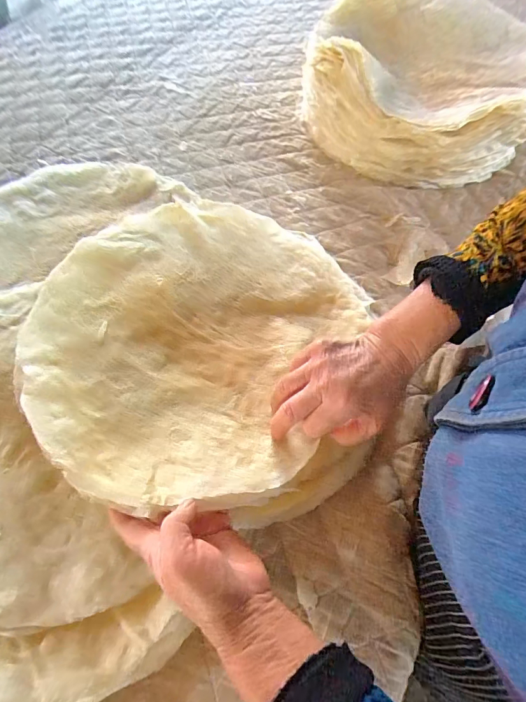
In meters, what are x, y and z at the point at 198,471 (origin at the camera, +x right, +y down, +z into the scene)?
(-0.056, 0.104, 0.311)

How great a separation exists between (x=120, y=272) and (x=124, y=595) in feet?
1.05

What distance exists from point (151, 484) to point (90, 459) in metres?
0.06

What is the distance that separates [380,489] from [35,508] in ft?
1.07

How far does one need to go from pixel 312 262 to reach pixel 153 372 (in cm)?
24.0

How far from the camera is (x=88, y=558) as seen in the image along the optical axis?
1.047ft

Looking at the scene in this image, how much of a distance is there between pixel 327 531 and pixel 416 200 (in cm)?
49.1

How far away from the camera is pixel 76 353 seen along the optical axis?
1.183ft

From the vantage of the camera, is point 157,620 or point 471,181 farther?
point 471,181

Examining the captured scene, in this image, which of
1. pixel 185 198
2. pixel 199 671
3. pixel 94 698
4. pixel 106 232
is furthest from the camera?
pixel 185 198

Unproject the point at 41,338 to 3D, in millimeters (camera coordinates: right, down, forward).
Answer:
(-218, -12, 357)

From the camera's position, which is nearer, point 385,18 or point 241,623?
point 241,623

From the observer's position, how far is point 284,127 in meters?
0.63

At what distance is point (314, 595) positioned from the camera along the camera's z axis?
1.060 ft

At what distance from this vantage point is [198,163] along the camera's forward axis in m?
0.58

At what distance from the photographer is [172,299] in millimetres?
412

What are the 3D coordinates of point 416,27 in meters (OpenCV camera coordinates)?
(0.255, -0.540, 0.603)

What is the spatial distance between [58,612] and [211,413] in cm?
20.2

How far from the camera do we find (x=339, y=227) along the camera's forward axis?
53.6 centimetres

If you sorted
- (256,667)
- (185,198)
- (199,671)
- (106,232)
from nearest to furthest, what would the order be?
(256,667)
(199,671)
(106,232)
(185,198)

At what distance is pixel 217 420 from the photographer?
350 mm

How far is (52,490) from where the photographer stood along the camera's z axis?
341 mm

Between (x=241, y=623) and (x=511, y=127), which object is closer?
(x=241, y=623)
